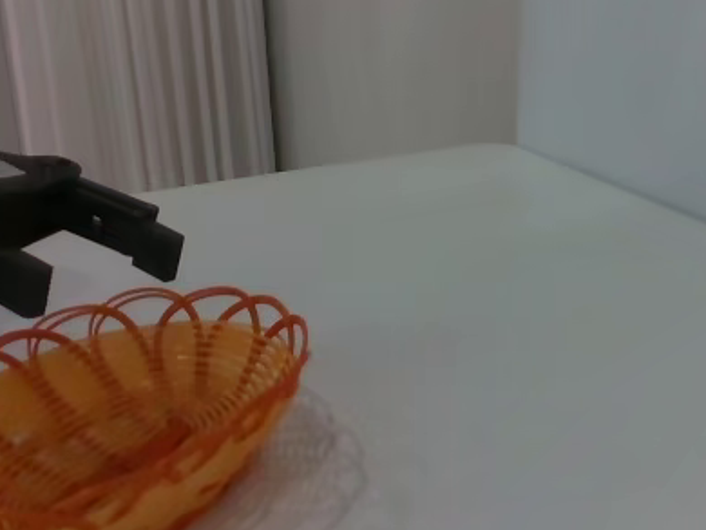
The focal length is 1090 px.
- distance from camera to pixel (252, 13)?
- 169.2 centimeters
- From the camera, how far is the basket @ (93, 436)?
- 42.8 centimeters
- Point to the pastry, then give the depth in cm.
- I don't see a pastry.
